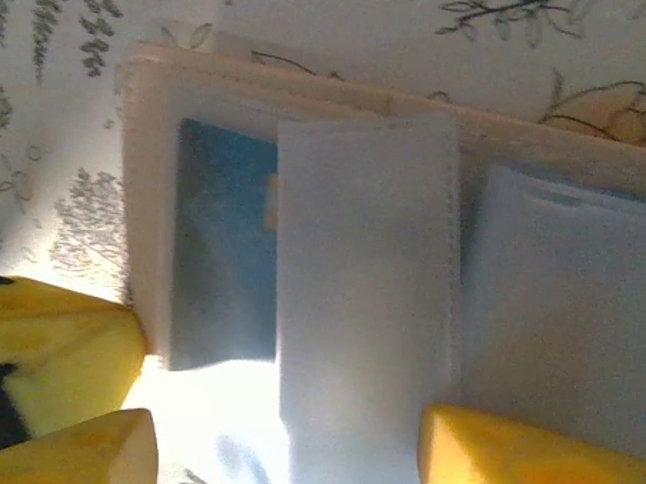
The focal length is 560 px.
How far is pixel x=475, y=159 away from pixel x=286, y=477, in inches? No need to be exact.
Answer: 3
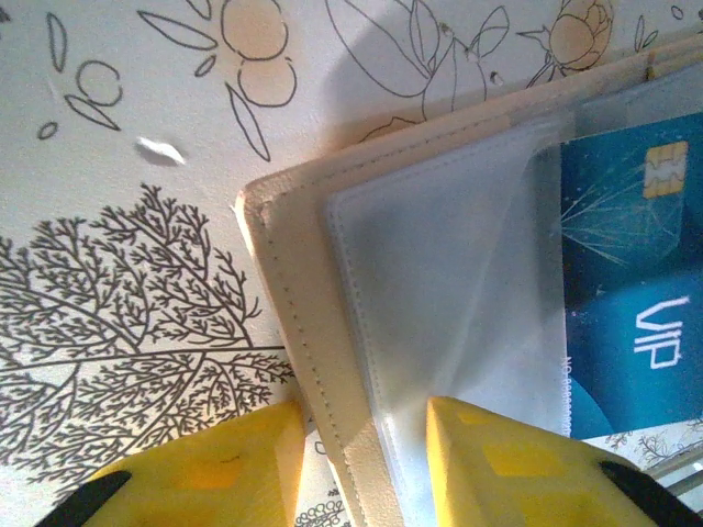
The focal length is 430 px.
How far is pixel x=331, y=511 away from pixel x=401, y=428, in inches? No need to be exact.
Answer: 1
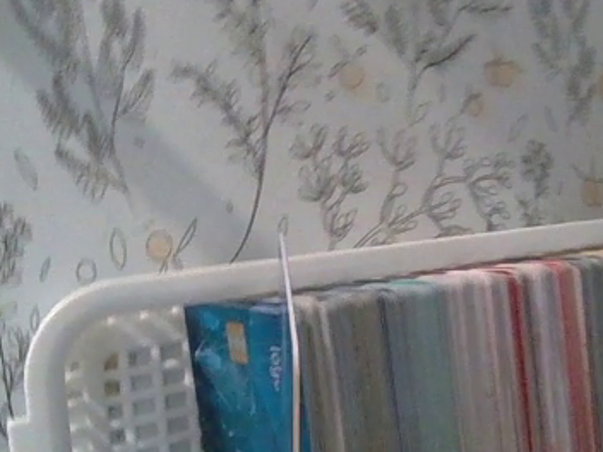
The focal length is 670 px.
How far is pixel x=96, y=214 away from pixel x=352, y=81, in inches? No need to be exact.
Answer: 4
